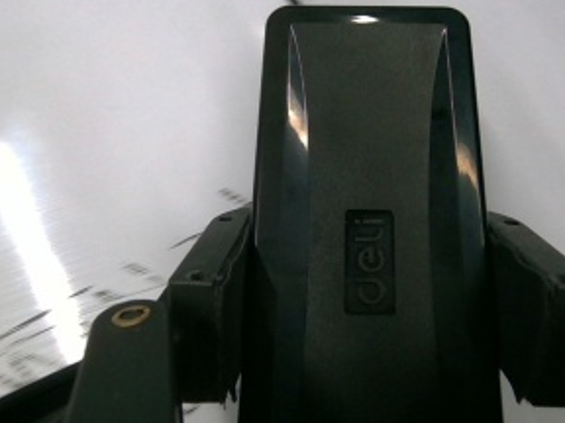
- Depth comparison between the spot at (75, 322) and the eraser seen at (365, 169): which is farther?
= spot at (75, 322)
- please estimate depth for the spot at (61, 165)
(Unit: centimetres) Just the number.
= 12.4
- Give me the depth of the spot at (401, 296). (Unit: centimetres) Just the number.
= 7.0
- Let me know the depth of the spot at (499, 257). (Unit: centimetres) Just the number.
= 7.1
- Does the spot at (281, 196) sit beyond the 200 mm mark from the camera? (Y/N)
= N
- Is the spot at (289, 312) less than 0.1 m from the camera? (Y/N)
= Y
